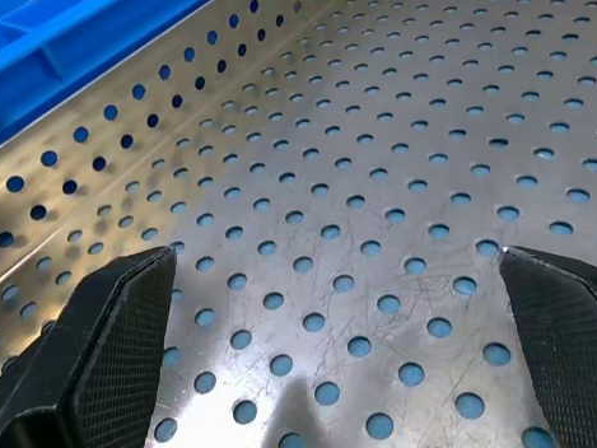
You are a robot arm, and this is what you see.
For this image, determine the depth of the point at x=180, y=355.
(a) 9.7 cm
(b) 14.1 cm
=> b
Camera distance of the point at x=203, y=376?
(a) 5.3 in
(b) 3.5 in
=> a
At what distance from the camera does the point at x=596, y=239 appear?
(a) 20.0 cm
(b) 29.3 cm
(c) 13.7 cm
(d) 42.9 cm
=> c
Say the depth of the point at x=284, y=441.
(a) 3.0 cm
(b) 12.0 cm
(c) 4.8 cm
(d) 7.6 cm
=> b
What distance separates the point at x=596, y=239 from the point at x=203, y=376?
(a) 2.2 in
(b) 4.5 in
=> b
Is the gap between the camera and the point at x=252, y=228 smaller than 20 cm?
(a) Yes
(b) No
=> a
